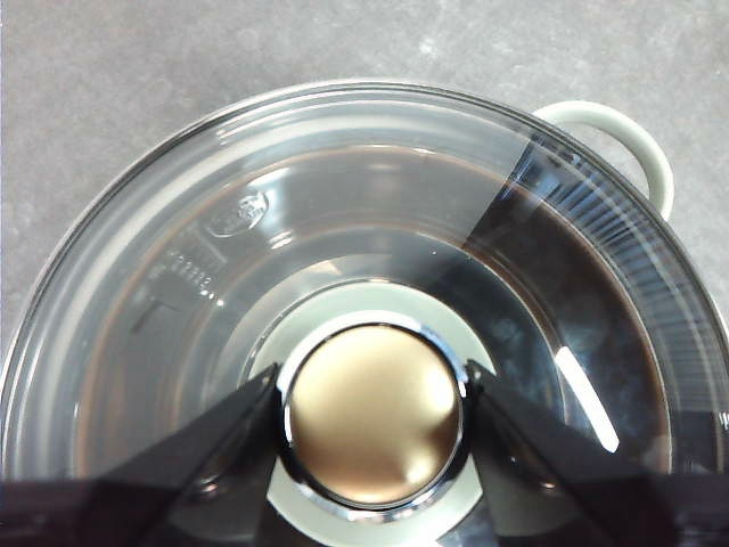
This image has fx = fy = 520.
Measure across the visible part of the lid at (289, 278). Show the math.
Physical size ≈ 21.8 cm
Opposite edges: (40, 281), (695, 275)
Size in the image = √((695 - 40)² + (281 - 275)²) = 655 px
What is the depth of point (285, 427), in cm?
13.1
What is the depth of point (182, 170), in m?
0.182
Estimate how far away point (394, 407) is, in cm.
13.1
